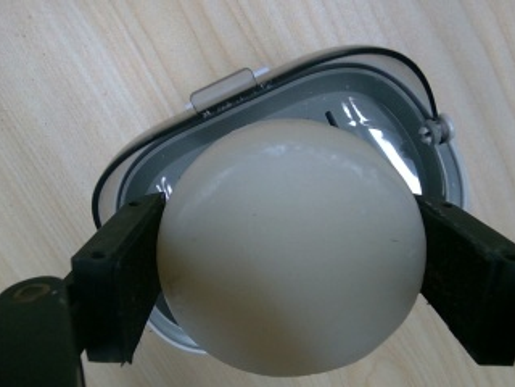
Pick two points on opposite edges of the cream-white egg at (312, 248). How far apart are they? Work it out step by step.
Physical size ≈ 6.3 cm
Endpoints: (158, 248), (424, 248)
Apparent size = 424 - 158 = 266 px
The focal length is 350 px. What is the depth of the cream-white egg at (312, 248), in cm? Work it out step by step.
Distance from the camera = focal length × physical size / apparent size = 350 × 6.3 / 266 = 8.3 cm
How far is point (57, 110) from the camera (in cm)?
16.4
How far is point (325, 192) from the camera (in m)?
0.075
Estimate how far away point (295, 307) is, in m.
0.081
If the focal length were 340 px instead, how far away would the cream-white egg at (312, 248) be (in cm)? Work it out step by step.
Distance from the camera = focal length × physical size / apparent size = 340 × 6.3 / 266 = 8.1 cm
